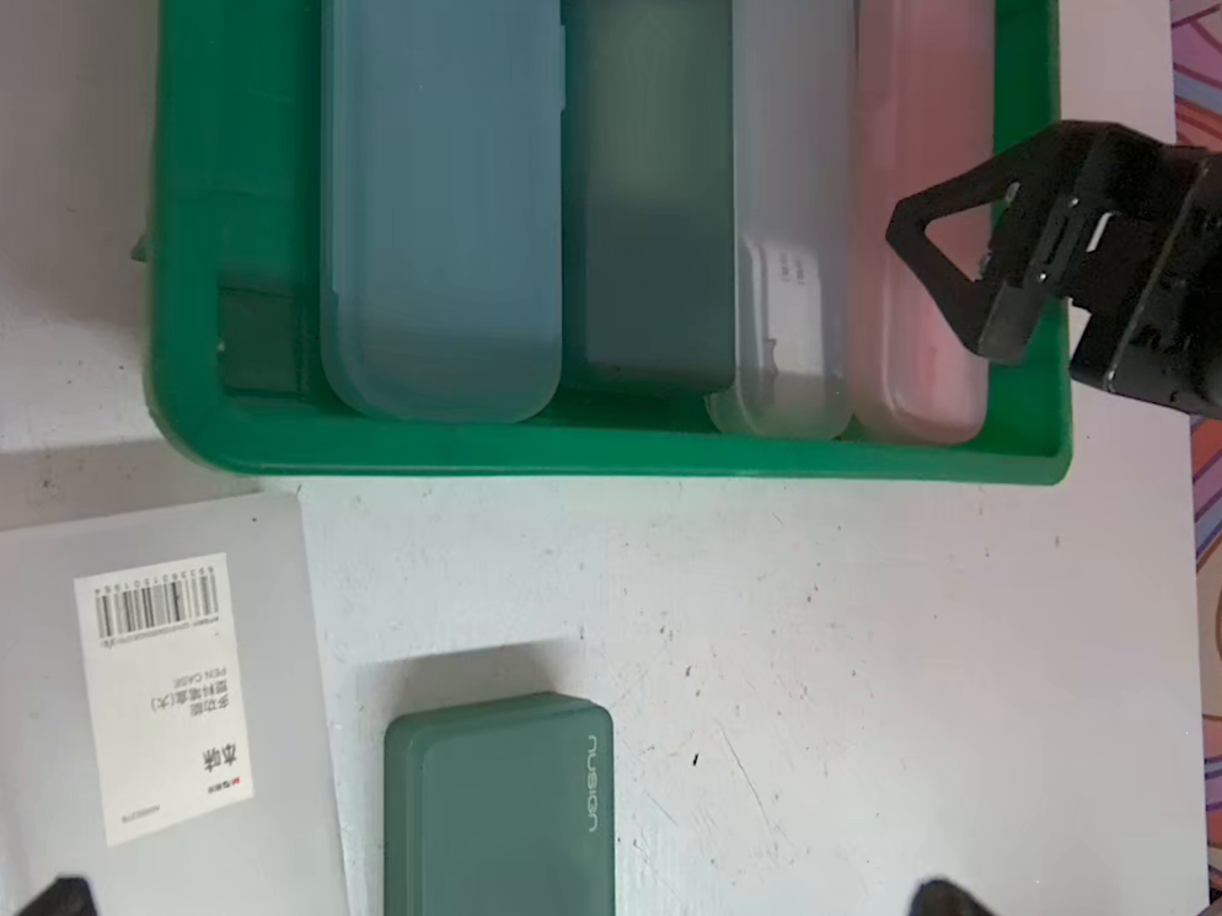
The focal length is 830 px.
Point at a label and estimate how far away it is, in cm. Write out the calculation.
Location: (160, 623)
Edge pixels: (149, 566), (181, 821)
Apparent size = √((181 - 149)² + (821 - 566)²) = 257 px
Physical size ≈ 5.5 cm
Distance from the camera = focal length × physical size / apparent size = 830 × 5.5 / 257 = 17.8 cm
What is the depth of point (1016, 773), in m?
0.440
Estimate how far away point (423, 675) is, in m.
0.250
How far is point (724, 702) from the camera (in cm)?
32.0
